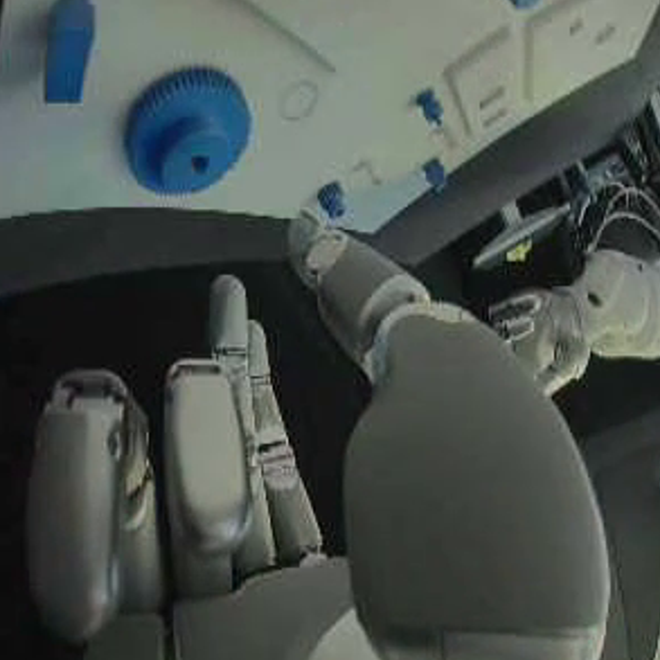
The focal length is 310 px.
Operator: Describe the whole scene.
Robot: A grey robotic hand is in the foreground, in front of a pale board with blue parts on it, including a large toothed wheel. Another robotic hand is visible on the right, near some wires and electronics. The area below the board is dark.
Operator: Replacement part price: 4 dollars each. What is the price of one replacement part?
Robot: 4 dollars
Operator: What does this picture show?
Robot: It shows a grey robotic hand close to a pale board that holds several blue parts.
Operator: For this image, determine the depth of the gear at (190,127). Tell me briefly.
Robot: Looking through the camera, the gear at (190,127) is about 11.4 centimetres away.
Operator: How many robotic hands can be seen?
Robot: There are two robotic hands.
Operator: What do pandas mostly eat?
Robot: Pandas mostly eat bamboo.
